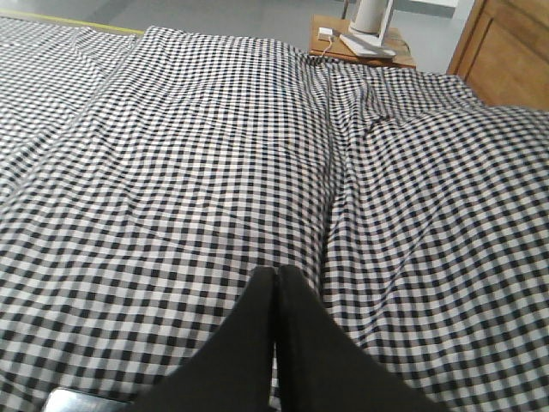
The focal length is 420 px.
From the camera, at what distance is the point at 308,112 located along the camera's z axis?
0.972 meters

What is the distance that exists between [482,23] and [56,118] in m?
1.242

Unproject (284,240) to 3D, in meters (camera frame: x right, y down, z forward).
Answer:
(0.011, 0.071, 0.603)

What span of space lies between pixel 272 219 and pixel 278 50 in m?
0.797

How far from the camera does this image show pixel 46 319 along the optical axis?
47.0cm

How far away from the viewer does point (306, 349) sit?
0.076 meters

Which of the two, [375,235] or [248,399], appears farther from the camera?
[375,235]

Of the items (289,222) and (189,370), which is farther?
(289,222)

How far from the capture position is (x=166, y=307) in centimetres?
49.2

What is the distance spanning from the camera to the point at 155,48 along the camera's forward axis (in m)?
1.222

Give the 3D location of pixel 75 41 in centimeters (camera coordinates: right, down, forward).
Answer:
(-63.6, -47.1, 135.2)

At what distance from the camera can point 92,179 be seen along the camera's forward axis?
2.268 feet

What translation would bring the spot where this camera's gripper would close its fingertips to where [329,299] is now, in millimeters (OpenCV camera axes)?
(77, 129, 500)

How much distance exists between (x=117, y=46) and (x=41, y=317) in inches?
43.37

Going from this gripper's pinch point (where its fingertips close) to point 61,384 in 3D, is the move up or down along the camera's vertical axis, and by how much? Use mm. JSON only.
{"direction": "down", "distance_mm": 167}

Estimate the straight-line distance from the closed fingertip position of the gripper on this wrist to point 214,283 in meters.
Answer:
0.418

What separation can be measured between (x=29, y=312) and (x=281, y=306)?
477mm

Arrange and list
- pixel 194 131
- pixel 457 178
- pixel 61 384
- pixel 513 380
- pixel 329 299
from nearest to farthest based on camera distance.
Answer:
pixel 61 384, pixel 513 380, pixel 329 299, pixel 457 178, pixel 194 131

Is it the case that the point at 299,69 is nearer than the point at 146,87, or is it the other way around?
the point at 146,87

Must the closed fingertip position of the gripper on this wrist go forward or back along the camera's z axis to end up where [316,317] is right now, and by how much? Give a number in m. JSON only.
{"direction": "back", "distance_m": 0.032}

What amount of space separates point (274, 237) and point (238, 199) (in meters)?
0.093

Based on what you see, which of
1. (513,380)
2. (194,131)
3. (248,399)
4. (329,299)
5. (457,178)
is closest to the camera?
(248,399)

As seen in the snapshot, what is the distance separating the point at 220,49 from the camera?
1.231 meters

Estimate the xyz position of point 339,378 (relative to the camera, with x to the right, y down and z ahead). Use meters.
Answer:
(0.010, 0.030, 0.068)

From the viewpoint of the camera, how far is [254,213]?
0.636m

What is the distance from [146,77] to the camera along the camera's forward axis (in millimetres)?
1059

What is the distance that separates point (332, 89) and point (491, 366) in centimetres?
83.9
